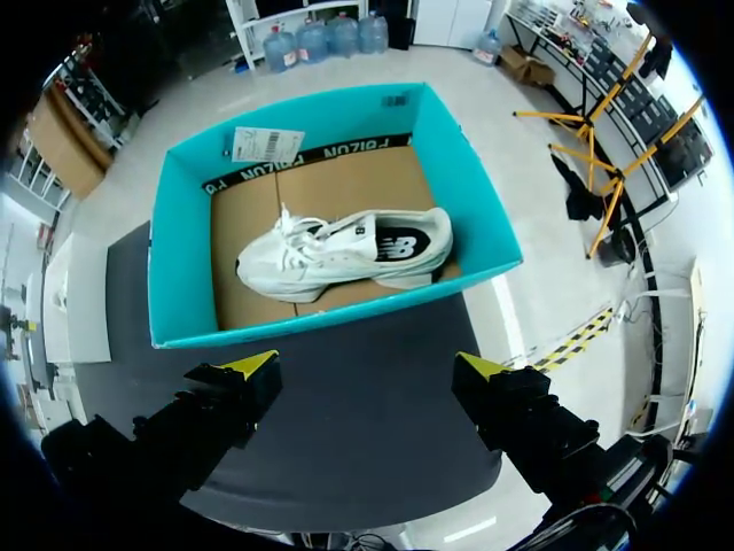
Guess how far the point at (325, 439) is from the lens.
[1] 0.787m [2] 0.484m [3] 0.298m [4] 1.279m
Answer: [3]
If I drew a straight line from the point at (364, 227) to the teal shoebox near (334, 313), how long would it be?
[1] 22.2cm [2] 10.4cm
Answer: [2]
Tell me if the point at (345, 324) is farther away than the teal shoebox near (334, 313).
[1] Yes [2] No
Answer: [1]
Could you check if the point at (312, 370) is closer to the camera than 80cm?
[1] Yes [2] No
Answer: [1]
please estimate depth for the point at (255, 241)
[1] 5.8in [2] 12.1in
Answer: [2]
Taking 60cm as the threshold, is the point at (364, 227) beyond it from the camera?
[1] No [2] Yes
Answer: [1]
